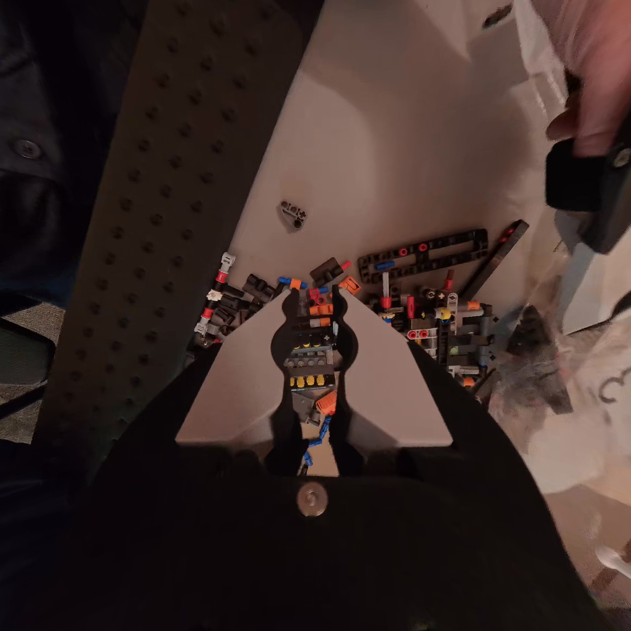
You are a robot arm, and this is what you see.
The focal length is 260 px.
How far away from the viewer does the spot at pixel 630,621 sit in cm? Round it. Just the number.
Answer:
29
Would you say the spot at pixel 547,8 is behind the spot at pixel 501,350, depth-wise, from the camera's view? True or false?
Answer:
False.
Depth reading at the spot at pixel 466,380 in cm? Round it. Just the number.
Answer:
21
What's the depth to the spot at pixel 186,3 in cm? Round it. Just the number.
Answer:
17
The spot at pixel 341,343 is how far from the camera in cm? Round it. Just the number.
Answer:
11
